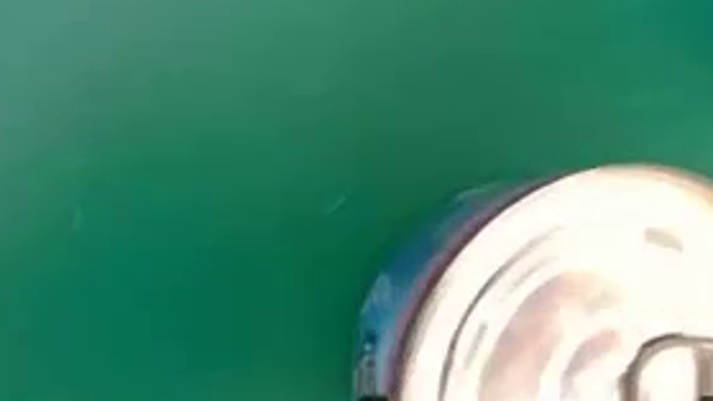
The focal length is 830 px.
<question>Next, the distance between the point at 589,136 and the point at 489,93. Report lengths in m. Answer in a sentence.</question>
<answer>The point at 589,136 and the point at 489,93 sit about 0.026 m from each other.</answer>
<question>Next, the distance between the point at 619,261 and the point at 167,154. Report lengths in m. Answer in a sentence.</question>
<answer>The point at 619,261 and the point at 167,154 sit about 0.087 m from each other.</answer>
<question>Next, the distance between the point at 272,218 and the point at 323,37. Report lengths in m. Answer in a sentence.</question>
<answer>The point at 272,218 and the point at 323,37 sit about 0.037 m from each other.</answer>
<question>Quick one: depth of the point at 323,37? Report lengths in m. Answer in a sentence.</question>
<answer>The picture puts the point at 323,37 at a depth of 0.169 m.</answer>
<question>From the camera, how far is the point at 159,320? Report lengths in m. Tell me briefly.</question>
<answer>The depth of the point at 159,320 is 0.165 m.</answer>
